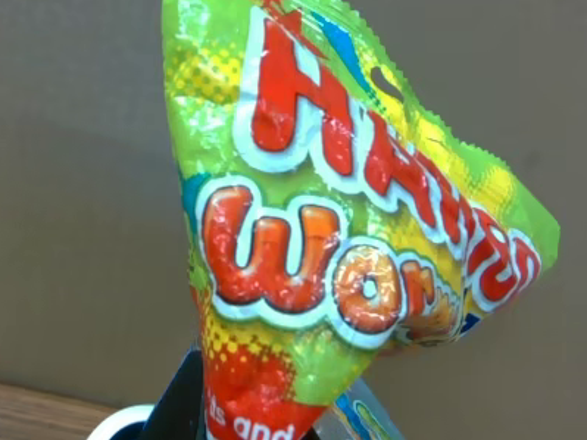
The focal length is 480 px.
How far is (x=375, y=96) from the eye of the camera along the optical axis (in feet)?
0.29

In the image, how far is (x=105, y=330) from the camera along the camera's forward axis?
25.3 centimetres

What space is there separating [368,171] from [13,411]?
0.917 feet

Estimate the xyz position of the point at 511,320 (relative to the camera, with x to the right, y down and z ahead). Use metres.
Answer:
(0.107, 0.049, 0.254)

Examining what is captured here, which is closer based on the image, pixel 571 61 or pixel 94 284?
pixel 571 61

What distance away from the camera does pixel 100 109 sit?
19.5 cm

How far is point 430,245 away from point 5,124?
0.20 meters

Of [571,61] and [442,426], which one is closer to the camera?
[571,61]

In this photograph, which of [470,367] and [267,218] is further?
[470,367]

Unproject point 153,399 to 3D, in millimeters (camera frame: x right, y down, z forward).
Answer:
(-83, 107, 279)

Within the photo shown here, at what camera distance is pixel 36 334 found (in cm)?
25.4

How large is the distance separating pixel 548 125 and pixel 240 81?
18.1cm

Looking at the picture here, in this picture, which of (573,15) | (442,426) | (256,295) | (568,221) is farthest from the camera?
(442,426)

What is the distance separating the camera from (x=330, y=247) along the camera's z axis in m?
0.06

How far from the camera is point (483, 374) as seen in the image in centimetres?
27.2

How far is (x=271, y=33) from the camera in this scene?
6.8cm

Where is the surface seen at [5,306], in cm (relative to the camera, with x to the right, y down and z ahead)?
(-15.7, 4.8, 24.4)

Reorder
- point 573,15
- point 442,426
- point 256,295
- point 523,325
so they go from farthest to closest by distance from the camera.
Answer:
point 442,426 > point 523,325 > point 573,15 > point 256,295

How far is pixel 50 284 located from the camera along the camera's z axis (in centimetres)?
23.8

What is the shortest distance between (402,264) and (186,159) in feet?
0.11

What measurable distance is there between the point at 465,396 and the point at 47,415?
0.23 m

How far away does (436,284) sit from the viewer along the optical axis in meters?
0.07

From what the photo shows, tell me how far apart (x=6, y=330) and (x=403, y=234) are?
261mm
